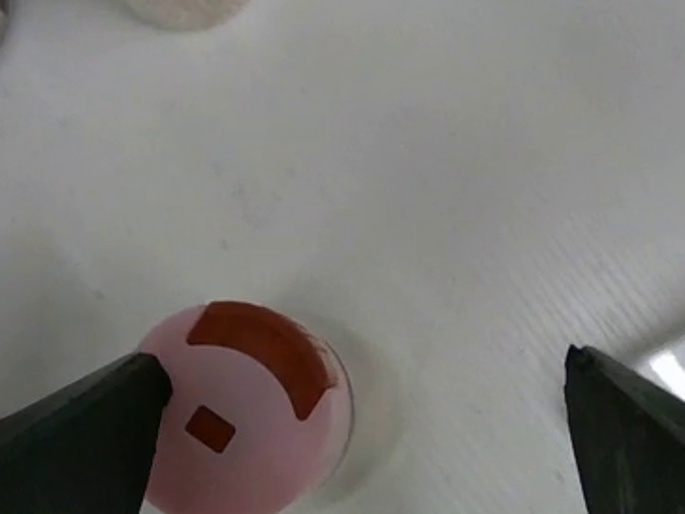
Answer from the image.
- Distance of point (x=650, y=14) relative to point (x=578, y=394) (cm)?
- 19.0 cm
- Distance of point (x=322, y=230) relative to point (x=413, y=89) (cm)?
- 6.2 cm
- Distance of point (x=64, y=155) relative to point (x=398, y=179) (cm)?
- 12.2 cm
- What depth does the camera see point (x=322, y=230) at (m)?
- Looks like 0.265 m.
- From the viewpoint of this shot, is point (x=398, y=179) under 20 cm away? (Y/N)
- N
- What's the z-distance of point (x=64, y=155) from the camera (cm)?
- Somewhere near 27.9 cm.
